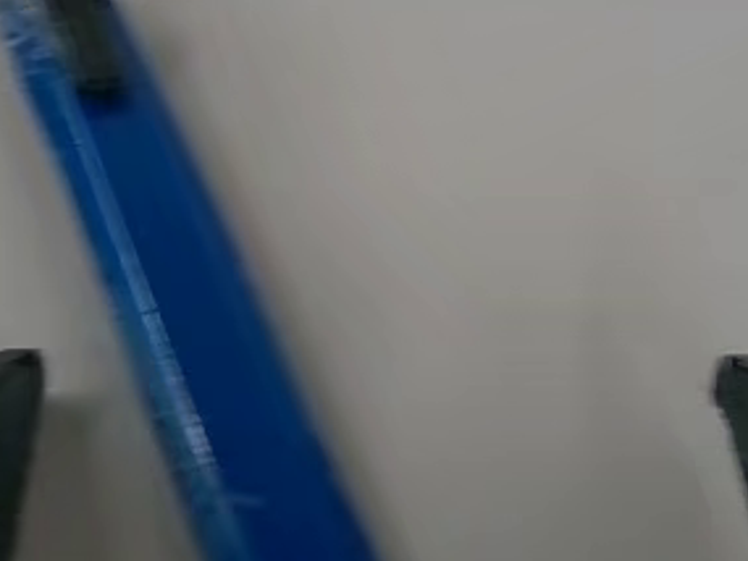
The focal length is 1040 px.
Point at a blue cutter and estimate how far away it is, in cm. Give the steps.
Location: (203, 386)
Edges: (152, 427), (289, 373)
Size in the image = sqrt((289 - 152)^2 + (427 - 373)^2) = 147 px
Real size ≈ 1.4 cm
Depth = focal length * real size / size in the image = 1040 * 1.4 / 147 = 9.9 cm
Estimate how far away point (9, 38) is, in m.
0.120
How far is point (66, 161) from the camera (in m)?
0.110
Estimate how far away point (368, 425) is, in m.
0.105
